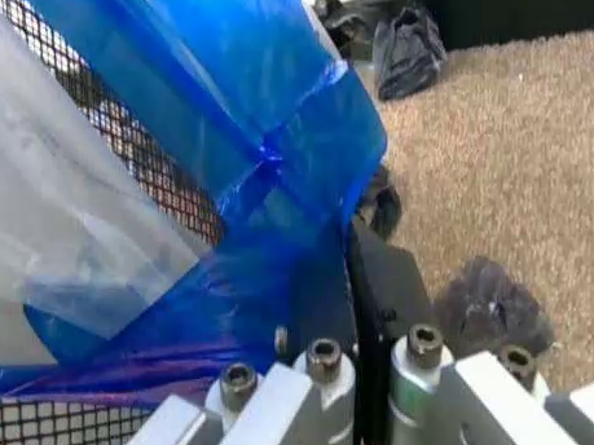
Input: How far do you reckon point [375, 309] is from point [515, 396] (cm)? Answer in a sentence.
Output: Point [375, 309] and point [515, 396] sit about 3.5 centimeters from each other.
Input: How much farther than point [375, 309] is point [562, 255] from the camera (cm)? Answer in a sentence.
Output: Subtracting the depth of point [375, 309] from that of point [562, 255] gives 14.6 centimeters.
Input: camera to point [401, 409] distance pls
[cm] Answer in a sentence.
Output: The estimated depth of point [401, 409] from the camera is 8.7 centimeters.
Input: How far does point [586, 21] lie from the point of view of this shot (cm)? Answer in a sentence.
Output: In camera coordinates, point [586, 21] has a depth of 32.6 centimeters.
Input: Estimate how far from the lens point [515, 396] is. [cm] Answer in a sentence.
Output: The distance between the lens and point [515, 396] is 7.0 centimeters.
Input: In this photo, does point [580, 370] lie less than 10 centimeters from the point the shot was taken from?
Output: No.
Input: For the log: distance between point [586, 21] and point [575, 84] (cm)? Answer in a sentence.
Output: In the real scene, point [586, 21] and point [575, 84] are separated by 4.9 centimeters, point to point.
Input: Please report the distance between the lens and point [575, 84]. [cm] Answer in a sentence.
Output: The camera sees point [575, 84] at a depth of 30.9 centimeters.
